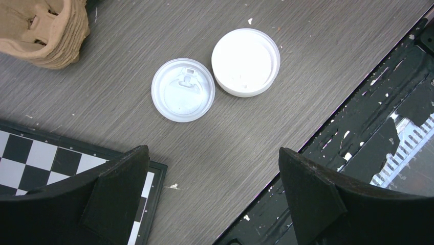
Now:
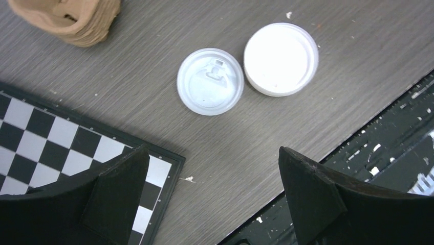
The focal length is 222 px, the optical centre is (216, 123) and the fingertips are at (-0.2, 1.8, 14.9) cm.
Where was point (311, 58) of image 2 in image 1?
[274, 58]
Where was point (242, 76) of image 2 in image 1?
[213, 81]
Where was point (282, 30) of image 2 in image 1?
[244, 35]
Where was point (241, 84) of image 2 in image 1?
[213, 89]
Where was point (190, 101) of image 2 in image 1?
[167, 110]
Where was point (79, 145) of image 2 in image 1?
[60, 166]
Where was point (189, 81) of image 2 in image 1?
[163, 92]
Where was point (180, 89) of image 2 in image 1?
[155, 100]
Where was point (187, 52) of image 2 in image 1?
[159, 64]
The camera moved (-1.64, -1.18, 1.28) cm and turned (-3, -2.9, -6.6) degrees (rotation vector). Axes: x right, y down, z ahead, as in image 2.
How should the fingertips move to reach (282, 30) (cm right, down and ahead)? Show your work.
Match in image 1: (244, 35)
Lens distortion: small
With the camera's turn undone = (244, 35) rotated by (3, 2.9, 6.6) degrees = (267, 25)
Parallax in x = 267 - 282 = -15 px
Pixels from centre = 267 - 216 = 51 px
Depth = (focal length * move right - pixels from centre * move ahead) / parallax = (222 * (-1.64) - 51 * 1.28) / (-15) = (-364.08 - 65.28) / (-15) = -429.36 / (-15) = 28.6 cm
Right of the camera = (x - centre x) * depth / focal length = (282 - 216) * 28.6 / 222 = 8.5 cm
Down from the camera = (y - centre y) * depth / focal length = (30 - 123) * 28.6 / 222 = -12.0 cm
From the fingertips = (right, down, depth) - fingertips = (8.5, -12.0, 28.6) - (-0.2, 1.8, 14.9) = (8.7, -13.8, 13.7) cm
Between the fingers? no
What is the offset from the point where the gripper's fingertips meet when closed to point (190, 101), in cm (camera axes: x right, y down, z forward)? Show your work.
Match in image 1: (167, 110)
Lens distortion: small
With the camera's turn undone = (167, 110) rotated by (3, 2.9, 6.6) degrees = (181, 94)
Parallax in x = 181 - 190 = -9 px, too small to triangulate
Depth by eye ≈ 31.2 cm
Right of the camera = (x - centre x) * depth / focal length = (190 - 216) * 31.2 / 222 = -3.7 cm
Down from the camera = (y - centre y) * depth / focal length = (101 - 123) * 31.2 / 222 = -3.1 cm
From the fingertips = (right, down, depth) - fingertips = (-3.7, -3.1, 31.2) - (-0.2, 1.8, 14.9) = (-3.5, -4.9, 16.3) cm
Between the fingers? no
